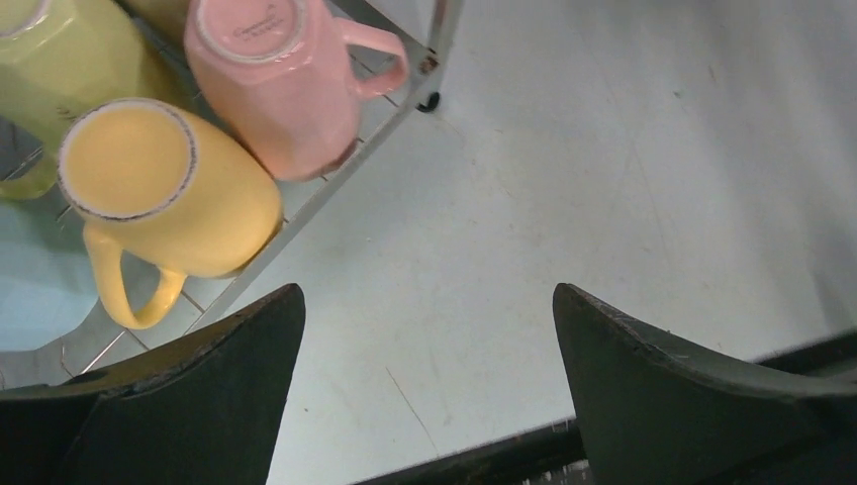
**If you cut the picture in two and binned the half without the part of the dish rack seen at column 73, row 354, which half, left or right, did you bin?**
right

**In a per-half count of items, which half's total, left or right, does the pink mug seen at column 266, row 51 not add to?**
right

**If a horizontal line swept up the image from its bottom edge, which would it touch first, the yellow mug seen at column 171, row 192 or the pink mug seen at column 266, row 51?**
the yellow mug

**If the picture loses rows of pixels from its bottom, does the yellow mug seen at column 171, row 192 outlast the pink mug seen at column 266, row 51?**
no

